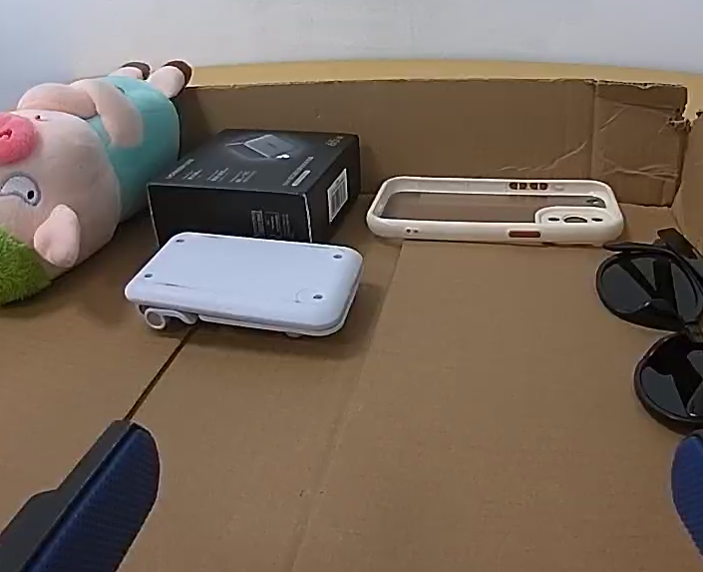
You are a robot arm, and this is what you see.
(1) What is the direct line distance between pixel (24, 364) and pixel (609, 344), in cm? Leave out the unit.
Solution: 28.0
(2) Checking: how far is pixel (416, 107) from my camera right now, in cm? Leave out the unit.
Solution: 39.2
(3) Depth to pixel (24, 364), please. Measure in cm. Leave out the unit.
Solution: 27.4
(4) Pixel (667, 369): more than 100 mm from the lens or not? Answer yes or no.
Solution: Yes
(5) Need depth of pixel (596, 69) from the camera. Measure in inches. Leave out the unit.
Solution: 31.3
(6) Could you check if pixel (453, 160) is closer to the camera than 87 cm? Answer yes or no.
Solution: Yes
